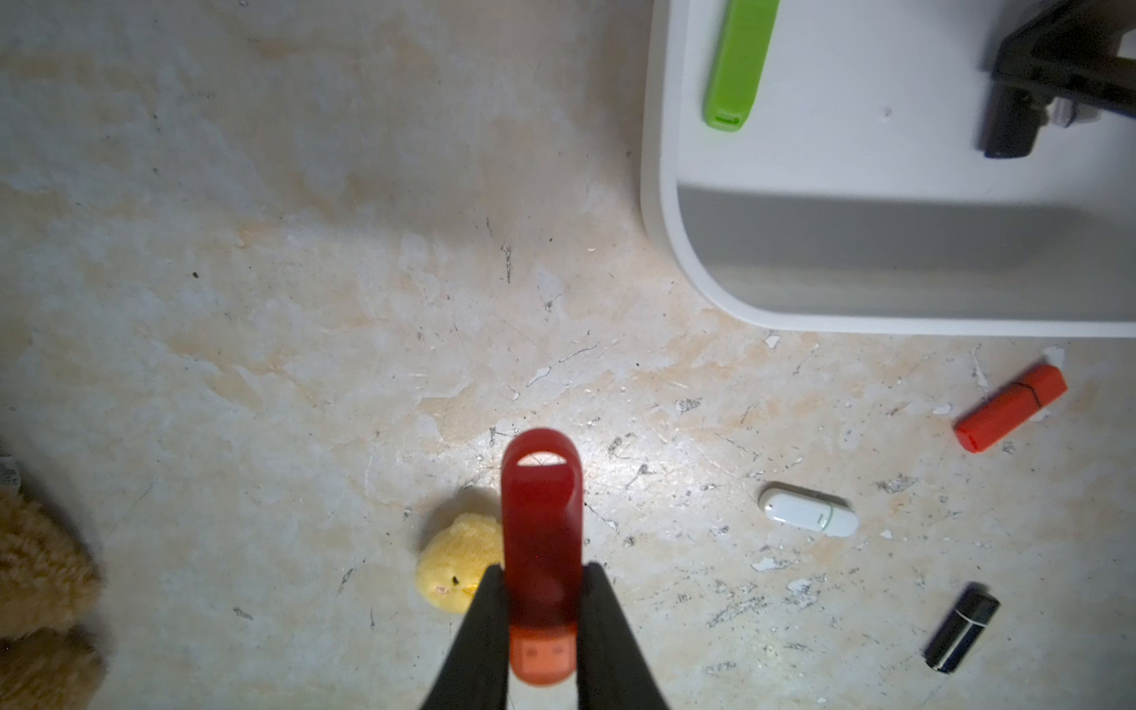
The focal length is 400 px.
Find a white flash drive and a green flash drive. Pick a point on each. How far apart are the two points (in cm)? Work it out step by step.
White flash drive: at (794, 509), depth ≈ 22.2 cm
Green flash drive: at (747, 28), depth ≈ 16.1 cm
Difference across the image ≈ 21.2 cm
Depth difference = 22.2 − 16.1 = 6.1 cm
Straight-line distance = √(difference across the image² + depth difference²) = √(21.2² + 6.1²) = 22.1 cm
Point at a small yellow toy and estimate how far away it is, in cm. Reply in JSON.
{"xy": [467, 545], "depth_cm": 19.9}
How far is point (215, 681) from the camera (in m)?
0.24
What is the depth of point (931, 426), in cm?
22.3
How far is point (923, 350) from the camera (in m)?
0.21
